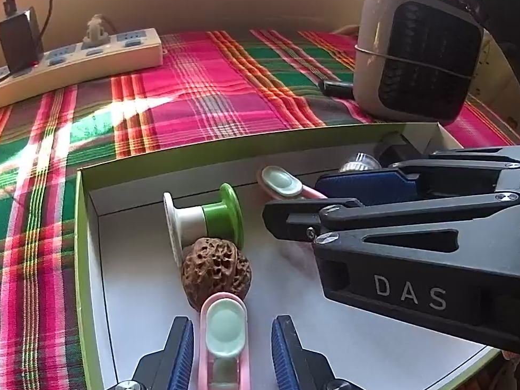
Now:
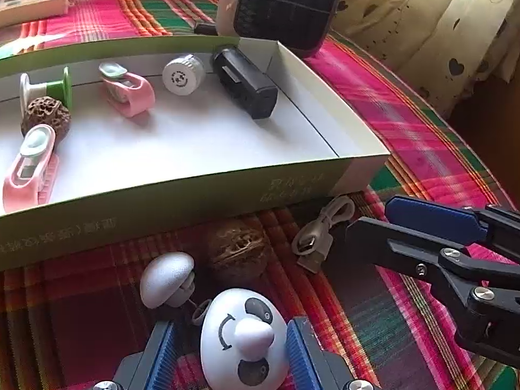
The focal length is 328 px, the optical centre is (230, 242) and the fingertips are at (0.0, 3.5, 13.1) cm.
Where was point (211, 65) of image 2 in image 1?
[378, 159]
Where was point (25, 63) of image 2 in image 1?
[153, 164]
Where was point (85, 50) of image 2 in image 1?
[234, 146]
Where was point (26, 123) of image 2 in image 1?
[195, 287]
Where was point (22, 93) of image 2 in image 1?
[171, 225]
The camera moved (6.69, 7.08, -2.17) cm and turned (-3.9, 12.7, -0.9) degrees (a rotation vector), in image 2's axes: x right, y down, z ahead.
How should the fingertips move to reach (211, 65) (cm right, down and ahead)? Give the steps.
Match in image 1: (378, 159)
Lens distortion: too large to triangulate
Depth by eye: about 23.2 cm
Right of the camera: about -1.5 cm
Down from the camera: about -14.1 cm
Offset = (right, down, depth) - fingertips = (-1.5, -14.1, 23.2) - (0.0, 3.5, 13.1) = (-1.5, -17.6, 10.1) cm
Between the fingers? no
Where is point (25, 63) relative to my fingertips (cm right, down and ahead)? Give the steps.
Match in image 1: (153, 164)
Lens distortion: too large to triangulate
Depth by eye: about 16.4 cm
Right of the camera: about -13.8 cm
Down from the camera: about -12.1 cm
Offset = (right, down, depth) - fingertips = (-13.8, -12.1, 16.4) - (0.0, 3.5, 13.1) = (-13.8, -15.6, 3.3) cm
Between the fingers? no
